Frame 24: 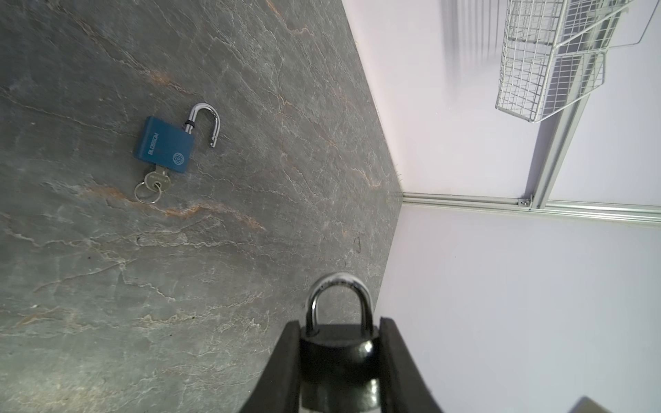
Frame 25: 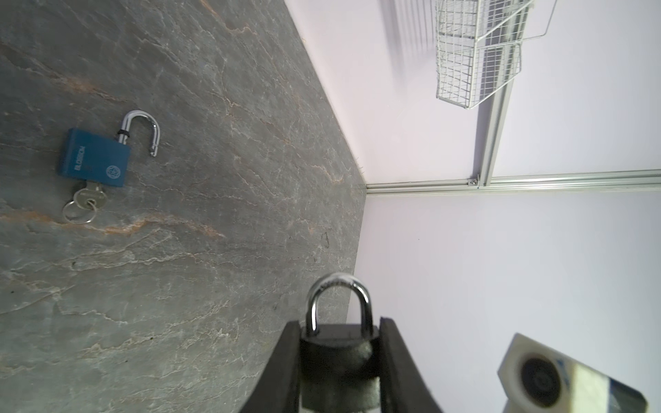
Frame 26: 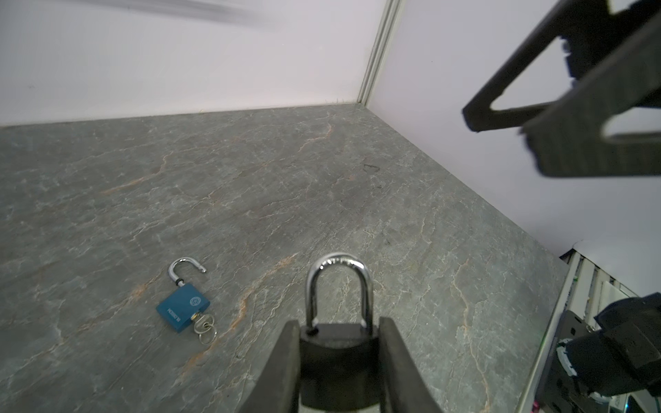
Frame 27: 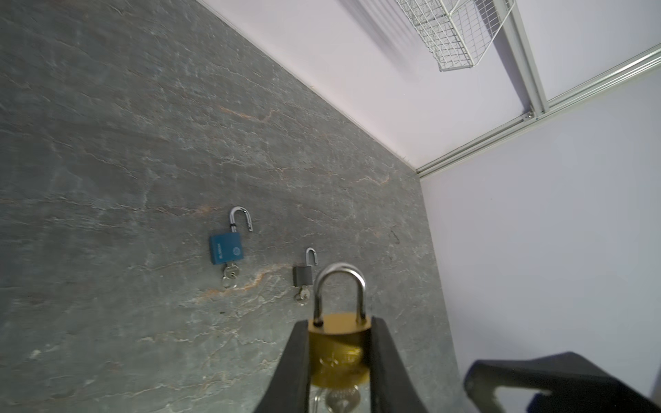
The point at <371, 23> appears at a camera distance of 49.9 centimeters.
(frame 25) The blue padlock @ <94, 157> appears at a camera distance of 18.2 centimeters.
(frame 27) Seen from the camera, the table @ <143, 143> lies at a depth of 28.4 centimeters.
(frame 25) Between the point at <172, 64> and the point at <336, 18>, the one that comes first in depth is the point at <172, 64>.
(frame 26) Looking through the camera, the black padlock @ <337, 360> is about 7.9 centimeters away.
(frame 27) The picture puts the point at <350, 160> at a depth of 59.4 centimeters.
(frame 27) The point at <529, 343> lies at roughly 58.3 centimeters from the camera.
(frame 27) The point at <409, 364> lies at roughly 48.8 centimeters from the camera.
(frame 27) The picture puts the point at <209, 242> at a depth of 29.9 centimeters.
